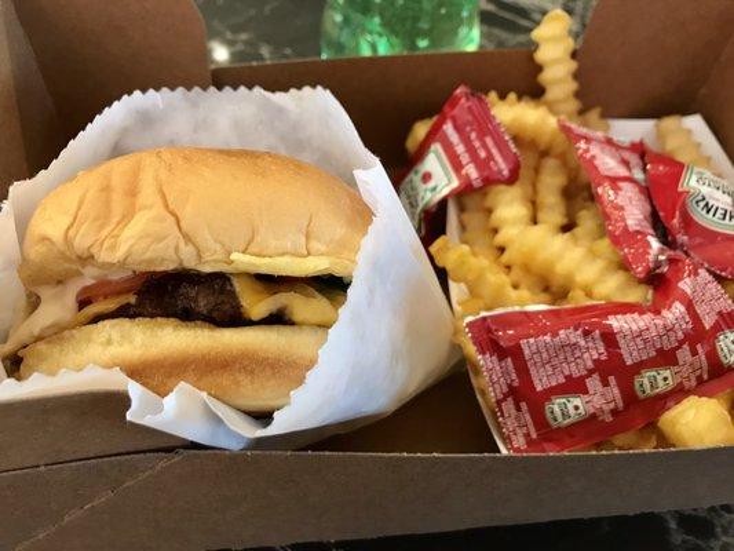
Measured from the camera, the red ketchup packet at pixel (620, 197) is 46.0 centimetres away.
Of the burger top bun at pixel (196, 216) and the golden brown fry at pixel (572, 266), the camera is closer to the burger top bun.
